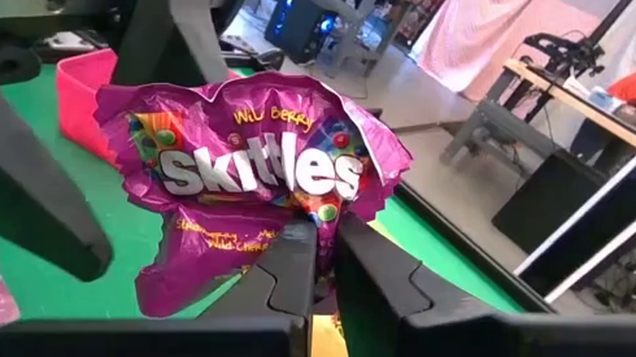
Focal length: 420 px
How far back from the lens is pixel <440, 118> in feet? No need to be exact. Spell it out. thirteen feet
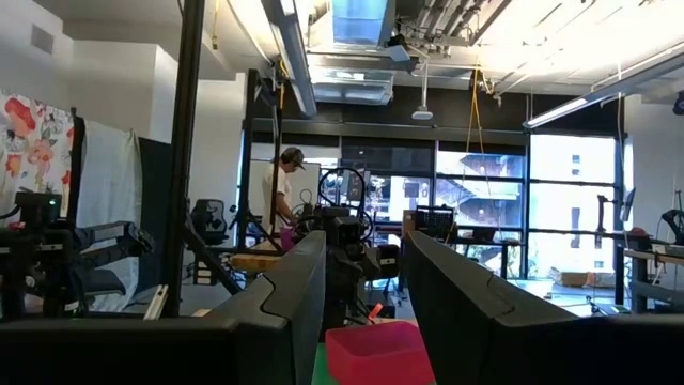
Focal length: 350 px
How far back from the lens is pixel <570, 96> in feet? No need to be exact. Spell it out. fifteen feet
